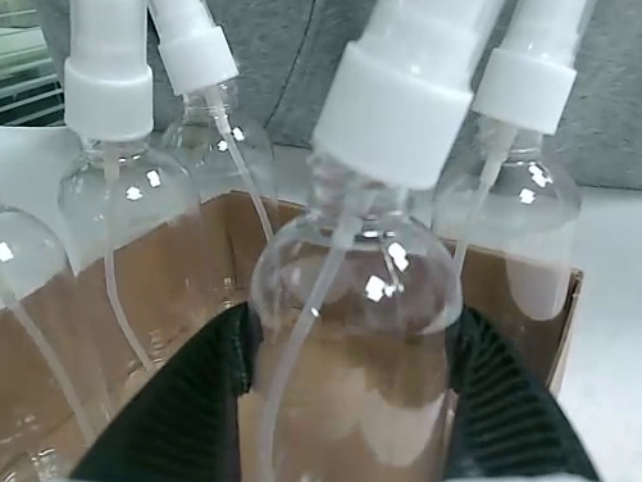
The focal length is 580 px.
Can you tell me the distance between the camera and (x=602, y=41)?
0.788 ft

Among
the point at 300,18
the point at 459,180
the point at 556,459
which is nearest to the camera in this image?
the point at 556,459

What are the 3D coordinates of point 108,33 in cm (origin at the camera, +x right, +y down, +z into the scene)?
(-5.2, -5.0, 14.5)

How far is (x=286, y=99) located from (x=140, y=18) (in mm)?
202

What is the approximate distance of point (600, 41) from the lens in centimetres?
24.0

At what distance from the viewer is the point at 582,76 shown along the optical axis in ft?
0.841

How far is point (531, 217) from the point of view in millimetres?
160

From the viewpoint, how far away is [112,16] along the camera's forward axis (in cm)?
14.4

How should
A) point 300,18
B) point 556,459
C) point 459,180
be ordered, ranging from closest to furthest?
1. point 556,459
2. point 459,180
3. point 300,18

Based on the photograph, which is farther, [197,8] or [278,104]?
[278,104]

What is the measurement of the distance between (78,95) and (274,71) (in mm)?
192

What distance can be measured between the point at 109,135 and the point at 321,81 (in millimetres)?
182

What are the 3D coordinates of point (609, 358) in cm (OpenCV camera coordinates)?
(12.1, 4.9, 23.6)

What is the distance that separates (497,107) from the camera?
5.57 inches

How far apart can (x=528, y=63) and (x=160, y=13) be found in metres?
0.109

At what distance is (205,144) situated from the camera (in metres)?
0.214

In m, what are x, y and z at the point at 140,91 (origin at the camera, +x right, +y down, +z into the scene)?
(-0.048, -0.040, 0.159)

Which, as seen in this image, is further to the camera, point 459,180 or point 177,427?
point 459,180

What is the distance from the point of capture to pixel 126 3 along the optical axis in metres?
0.145

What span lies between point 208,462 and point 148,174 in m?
0.112

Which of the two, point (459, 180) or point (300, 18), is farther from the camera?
point (300, 18)

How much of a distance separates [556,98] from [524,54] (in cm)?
1.5

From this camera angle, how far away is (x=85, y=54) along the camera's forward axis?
146 millimetres
